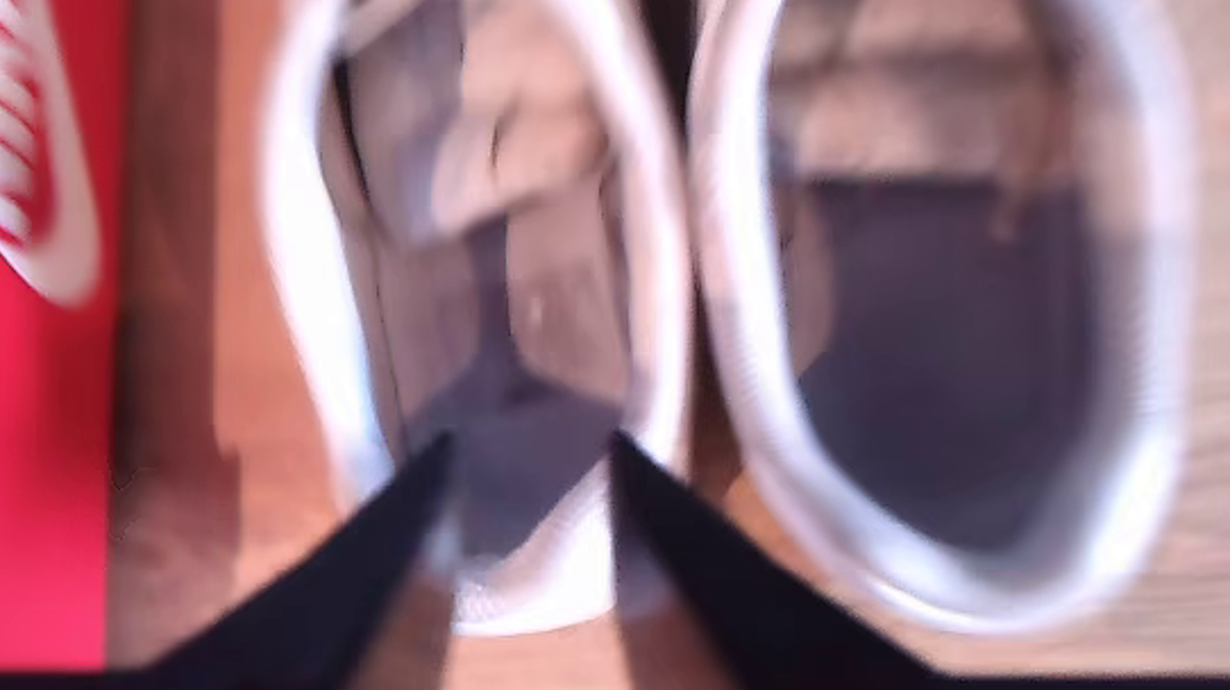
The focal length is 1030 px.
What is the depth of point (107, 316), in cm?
28.3
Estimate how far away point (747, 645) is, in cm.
8.2
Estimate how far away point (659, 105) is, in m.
0.190
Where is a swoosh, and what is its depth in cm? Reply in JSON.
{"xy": [57, 264], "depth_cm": 26.7}
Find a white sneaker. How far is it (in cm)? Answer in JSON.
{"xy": [475, 184], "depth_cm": 23.2}
